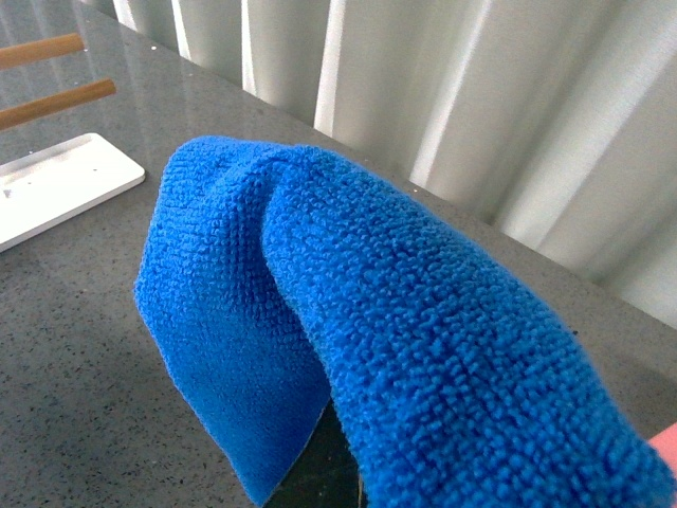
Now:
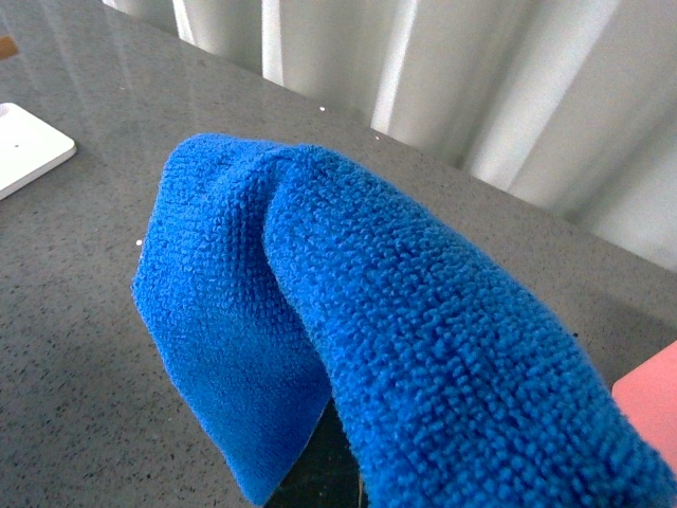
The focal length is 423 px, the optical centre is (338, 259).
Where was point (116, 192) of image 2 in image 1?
hidden
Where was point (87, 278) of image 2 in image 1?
hidden
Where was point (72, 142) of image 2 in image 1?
[142, 170]
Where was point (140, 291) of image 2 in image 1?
on the gripper
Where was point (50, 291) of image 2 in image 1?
[109, 300]
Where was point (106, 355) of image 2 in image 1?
[153, 363]
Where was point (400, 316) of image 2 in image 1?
moved
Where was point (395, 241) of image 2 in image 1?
moved
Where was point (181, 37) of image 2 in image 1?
[244, 86]
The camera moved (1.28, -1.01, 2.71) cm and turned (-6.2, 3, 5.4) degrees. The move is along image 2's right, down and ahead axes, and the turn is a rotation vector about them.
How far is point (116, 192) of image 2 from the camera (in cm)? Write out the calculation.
In image 1: hidden, so can't triangulate
Depth by eye ≈ 41.9 cm
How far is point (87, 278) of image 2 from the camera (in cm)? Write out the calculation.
In image 1: hidden, so can't triangulate
Depth by eye ≈ 35.9 cm
